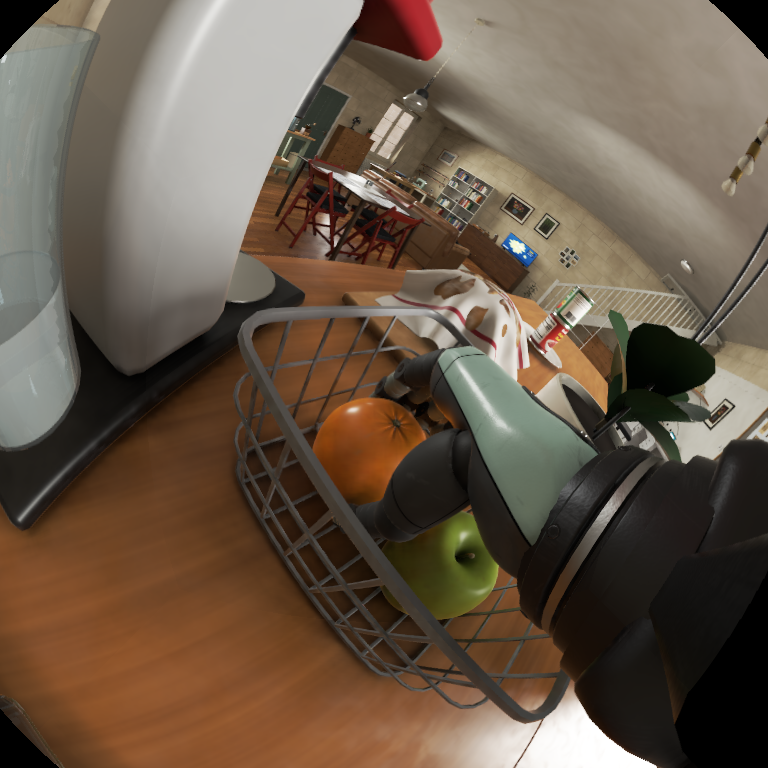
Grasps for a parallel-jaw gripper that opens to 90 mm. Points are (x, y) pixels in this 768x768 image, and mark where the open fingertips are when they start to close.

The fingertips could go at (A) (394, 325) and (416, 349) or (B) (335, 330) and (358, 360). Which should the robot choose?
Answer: B

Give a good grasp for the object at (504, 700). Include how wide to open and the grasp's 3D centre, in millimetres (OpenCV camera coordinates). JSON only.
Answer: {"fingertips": [[243, 534], [342, 486]], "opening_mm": 48, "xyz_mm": [-33, 48, 106]}

